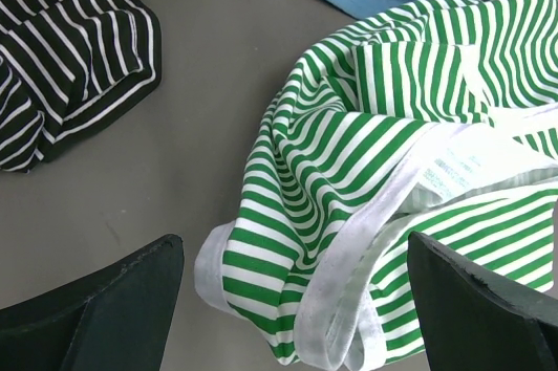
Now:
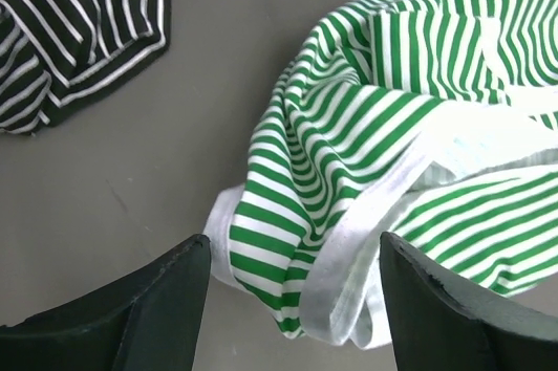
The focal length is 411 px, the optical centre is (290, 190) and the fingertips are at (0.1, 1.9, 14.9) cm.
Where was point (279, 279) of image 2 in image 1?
[273, 303]
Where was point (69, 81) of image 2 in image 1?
[63, 118]
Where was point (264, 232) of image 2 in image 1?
[258, 256]
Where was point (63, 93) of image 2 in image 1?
[58, 131]
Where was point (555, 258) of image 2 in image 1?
[544, 277]
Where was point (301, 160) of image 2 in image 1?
[292, 187]
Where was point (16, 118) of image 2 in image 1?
[11, 157]
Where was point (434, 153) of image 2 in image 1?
[421, 175]
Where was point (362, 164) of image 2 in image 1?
[351, 187]
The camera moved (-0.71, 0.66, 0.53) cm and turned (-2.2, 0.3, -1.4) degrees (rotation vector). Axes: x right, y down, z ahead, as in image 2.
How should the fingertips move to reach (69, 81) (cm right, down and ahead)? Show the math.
In image 1: (63, 118)
Lens distortion: small
Without the rotation = (63, 118) rotated by (2.2, -0.3, 1.4) degrees = (60, 96)
Parallax in y = 96 - 81 = 15 px
Pixels from centre = 96 - 190 = -94 px
Depth = (focal length · move down - pixels from centre · move ahead) / parallax = (411 · 0.66 - (-94) · 0.53) / 15 = (271.26 - (-49.82)) / 15 = 321.08 / 15 = 21.4 cm
Right of the camera ≈ -11.6 cm
Down from the camera ≈ -5.8 cm
Offset = (right, down, depth) - fingertips = (-11.6, -5.8, 21.4) - (0.1, 1.9, 14.9) = (-11.7, -7.7, 6.5) cm
Between the fingers? no
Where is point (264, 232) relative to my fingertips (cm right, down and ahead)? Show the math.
In image 1: (258, 256)
Lens distortion: small
Without the rotation = (258, 256) rotated by (2.2, -0.3, 1.4) degrees = (255, 239)
Parallax in x = 255 - 264 = -9 px, too small to triangulate
Depth ≈ 15.3 cm
Right of the camera = (x - centre x) · depth / focal length = (264 - 290) · 15.3 / 411 = -1.0 cm
Down from the camera = (y - centre y) · depth / focal length = (232 - 190) · 15.3 / 411 = 1.6 cm
Offset = (right, down, depth) - fingertips = (-1.0, 1.6, 15.3) - (0.1, 1.9, 14.9) = (-1.1, -0.3, 0.4) cm
Between the fingers? maybe
